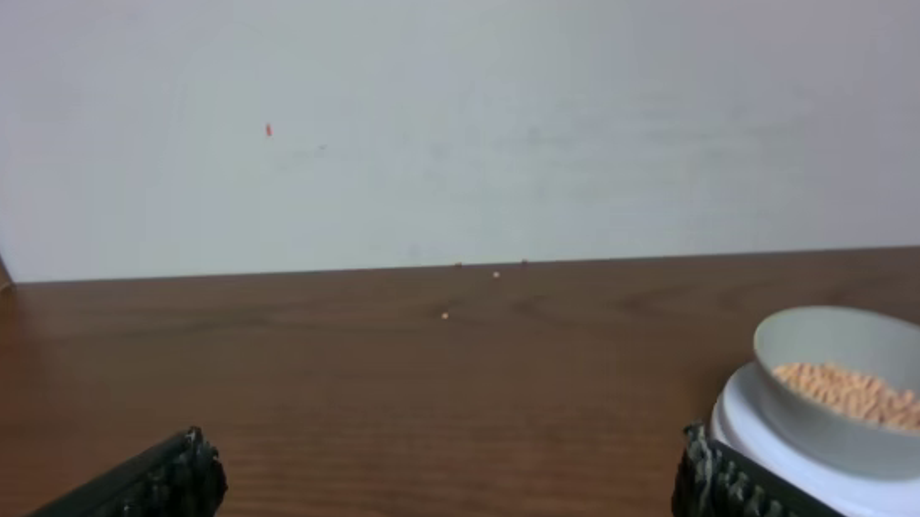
the bowl near (872, 343) from gripper fingertips: 37.5 cm.
